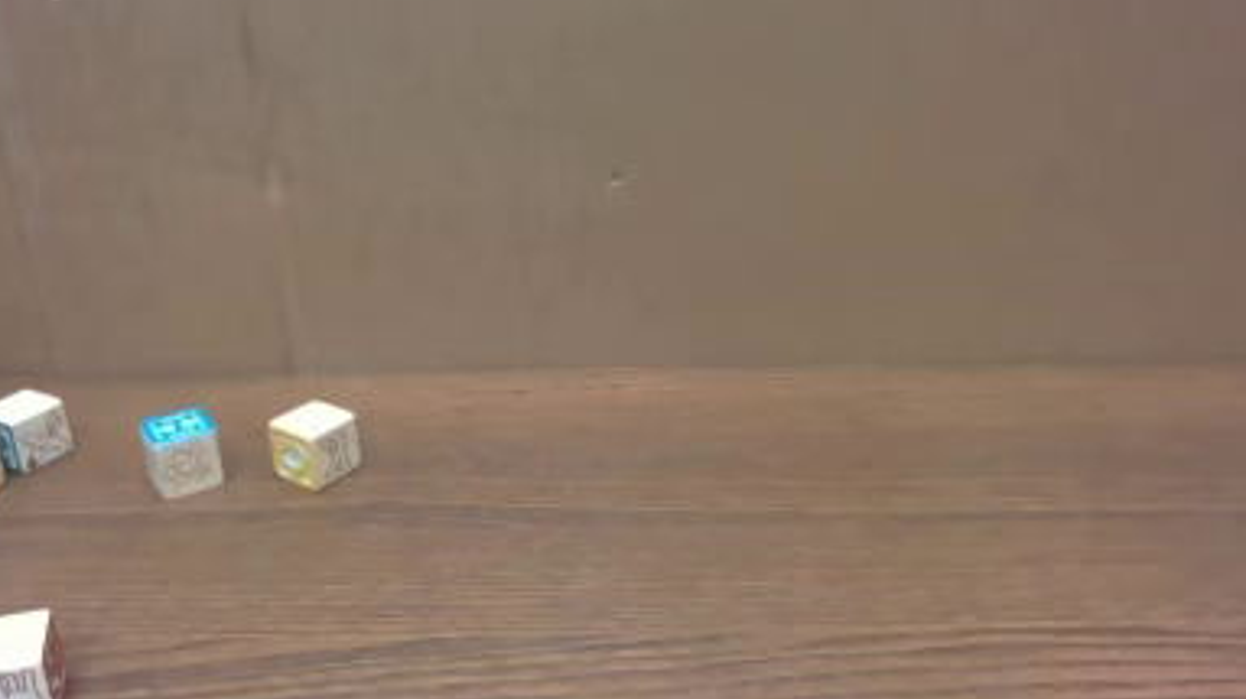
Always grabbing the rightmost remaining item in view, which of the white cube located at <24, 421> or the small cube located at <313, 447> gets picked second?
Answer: The white cube
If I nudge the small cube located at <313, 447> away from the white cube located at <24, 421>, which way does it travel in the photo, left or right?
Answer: Right
